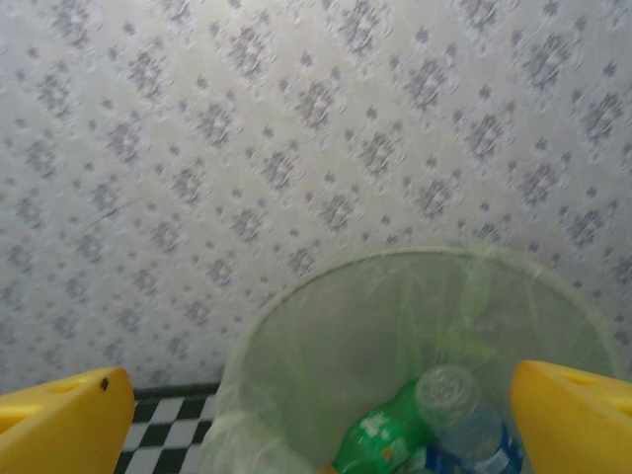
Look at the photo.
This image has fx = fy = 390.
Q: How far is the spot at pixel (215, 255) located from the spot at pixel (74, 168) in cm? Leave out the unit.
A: 20.3
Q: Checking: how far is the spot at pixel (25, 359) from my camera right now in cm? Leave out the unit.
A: 66.0
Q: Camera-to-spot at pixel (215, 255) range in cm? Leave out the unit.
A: 52.0
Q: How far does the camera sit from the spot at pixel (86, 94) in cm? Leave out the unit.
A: 42.9
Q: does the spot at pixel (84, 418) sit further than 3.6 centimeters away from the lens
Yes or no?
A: yes
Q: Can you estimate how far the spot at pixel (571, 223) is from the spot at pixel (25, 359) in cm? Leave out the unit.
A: 86.3
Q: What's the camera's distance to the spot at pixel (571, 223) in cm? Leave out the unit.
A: 45.3
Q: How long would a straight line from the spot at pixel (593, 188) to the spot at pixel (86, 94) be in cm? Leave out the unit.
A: 58.1
